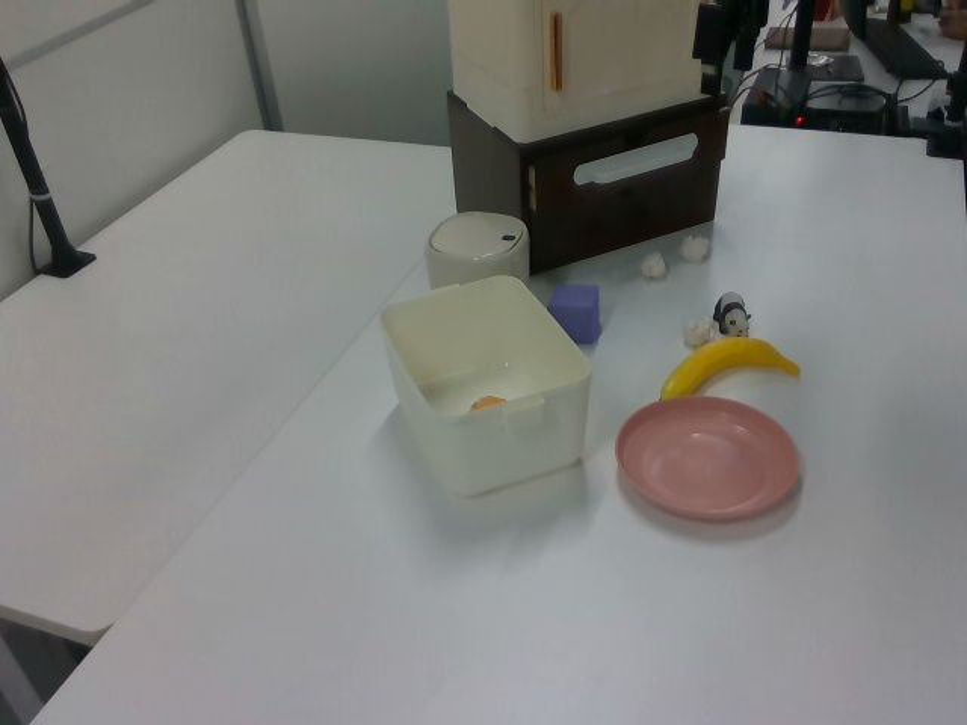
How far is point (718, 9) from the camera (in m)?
0.970
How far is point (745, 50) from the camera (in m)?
1.089
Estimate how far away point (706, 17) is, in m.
0.981
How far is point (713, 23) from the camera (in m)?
0.978
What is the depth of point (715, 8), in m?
0.974
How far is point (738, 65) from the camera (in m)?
1.104
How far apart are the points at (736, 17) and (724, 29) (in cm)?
1.9
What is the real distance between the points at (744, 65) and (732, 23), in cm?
10.0
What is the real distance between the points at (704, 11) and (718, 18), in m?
0.017
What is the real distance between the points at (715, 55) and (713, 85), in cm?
4.4
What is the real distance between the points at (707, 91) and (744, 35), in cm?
10.5
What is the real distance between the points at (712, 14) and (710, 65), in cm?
5.9
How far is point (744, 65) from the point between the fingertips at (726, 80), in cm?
4.4
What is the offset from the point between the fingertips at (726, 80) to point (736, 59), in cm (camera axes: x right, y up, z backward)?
1.9, 3.3, -2.5
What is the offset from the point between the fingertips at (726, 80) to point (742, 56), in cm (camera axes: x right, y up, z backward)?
2.5, 3.4, -1.9
